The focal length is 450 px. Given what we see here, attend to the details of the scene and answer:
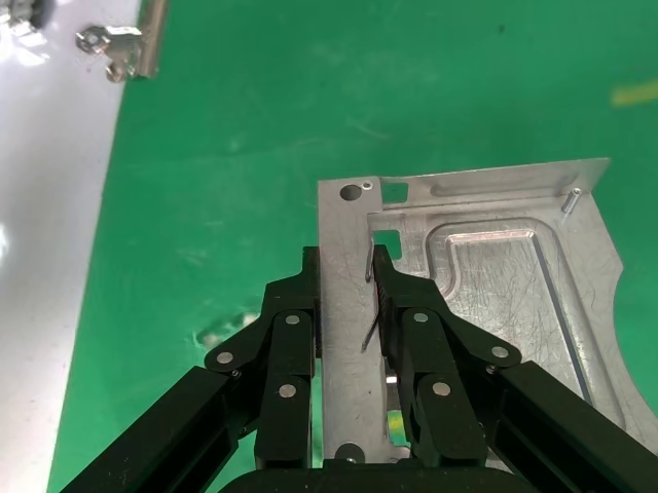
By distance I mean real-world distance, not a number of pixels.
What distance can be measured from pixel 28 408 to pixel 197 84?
294 millimetres

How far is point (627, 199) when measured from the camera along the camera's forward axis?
0.22 m

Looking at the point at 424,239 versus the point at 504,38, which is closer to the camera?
the point at 424,239

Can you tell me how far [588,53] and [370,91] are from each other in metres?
0.12

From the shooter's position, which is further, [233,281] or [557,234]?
[233,281]

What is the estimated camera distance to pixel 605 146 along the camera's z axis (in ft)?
0.75

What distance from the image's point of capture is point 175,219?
260 mm

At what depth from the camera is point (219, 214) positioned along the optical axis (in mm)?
256

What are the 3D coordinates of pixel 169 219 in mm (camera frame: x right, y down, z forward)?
(-94, -16, 261)

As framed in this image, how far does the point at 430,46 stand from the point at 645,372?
204 mm

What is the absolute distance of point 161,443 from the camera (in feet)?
0.27

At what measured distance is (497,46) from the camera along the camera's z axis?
0.852ft

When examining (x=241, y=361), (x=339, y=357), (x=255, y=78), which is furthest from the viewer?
(x=255, y=78)

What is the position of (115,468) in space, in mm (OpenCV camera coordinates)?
(-38, 40, 78)

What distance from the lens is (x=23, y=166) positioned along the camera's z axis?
44.9 cm

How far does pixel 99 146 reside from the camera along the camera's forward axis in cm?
43.8

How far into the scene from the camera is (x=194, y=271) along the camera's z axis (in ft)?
0.81

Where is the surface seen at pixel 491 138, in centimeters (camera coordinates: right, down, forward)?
(8.6, -5.8, 24.1)

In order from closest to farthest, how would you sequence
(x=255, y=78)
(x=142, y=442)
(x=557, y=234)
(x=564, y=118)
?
(x=142, y=442), (x=557, y=234), (x=564, y=118), (x=255, y=78)

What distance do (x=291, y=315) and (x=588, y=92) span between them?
0.21m

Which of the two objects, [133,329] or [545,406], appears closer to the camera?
[545,406]

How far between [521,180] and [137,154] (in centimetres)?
22.5

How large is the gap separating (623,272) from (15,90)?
0.60 meters
